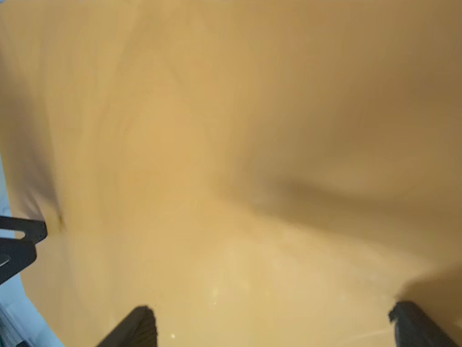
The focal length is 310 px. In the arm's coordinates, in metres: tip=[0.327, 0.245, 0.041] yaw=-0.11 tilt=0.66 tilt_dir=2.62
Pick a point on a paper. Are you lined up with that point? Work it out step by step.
Paper: at (278, 159)
Spot straight below the gripper: (307, 276)
Error right in the picture ≈ -0.012 m
Error up in the picture ≈ 0.041 m
Picture right, in the arm's axes = (cos(yaw), sin(yaw)) = (cos(-0.11), sin(-0.11)) = (0.994, -0.110)
Picture up, in the arm's axes = (-sin(yaw), cos(yaw)) = (0.110, 0.994)
Move = error right × picture right + error up × picture up = -0.012 × (0.994, -0.110) + 0.041 × (0.110, 0.994) = (-0.007, 0.042) m
Target = tip + move = (0.327, 0.245) + (-0.007, 0.042) = (0.320, 0.287) m
Length of the move = √((-0.007)² + 0.042²) = 0.043 m
Lined up (within 0.02 m)? 0.043 ≥ 0.02, so no
